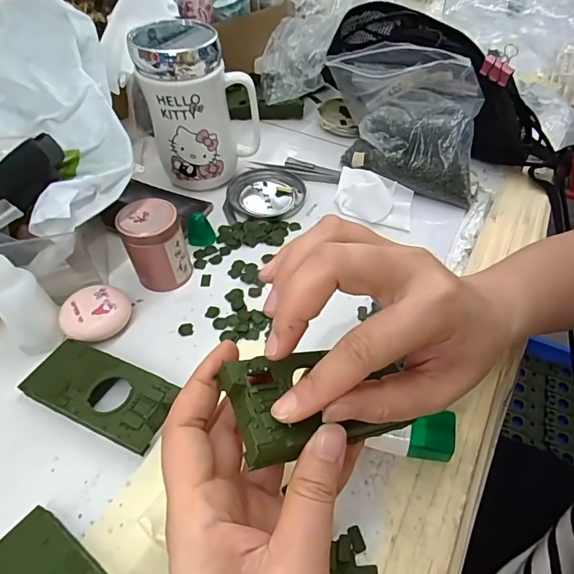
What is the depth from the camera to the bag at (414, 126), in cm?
46.0
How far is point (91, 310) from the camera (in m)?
0.324
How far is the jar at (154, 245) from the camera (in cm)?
35.7
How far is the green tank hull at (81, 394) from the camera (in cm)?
29.8
